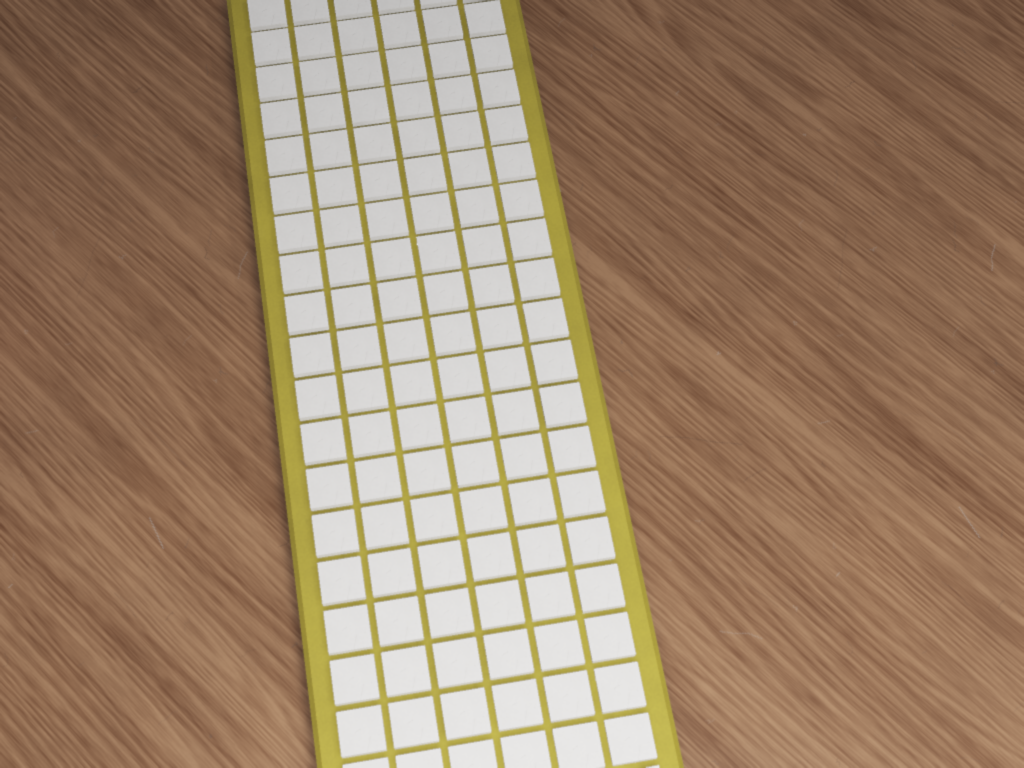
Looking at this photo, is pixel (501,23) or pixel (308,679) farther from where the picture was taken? Pixel (501,23)
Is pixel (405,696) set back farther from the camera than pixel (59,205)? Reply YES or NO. NO
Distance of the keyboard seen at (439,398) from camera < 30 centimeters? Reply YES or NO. NO
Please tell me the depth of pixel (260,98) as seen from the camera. 65.8 centimeters
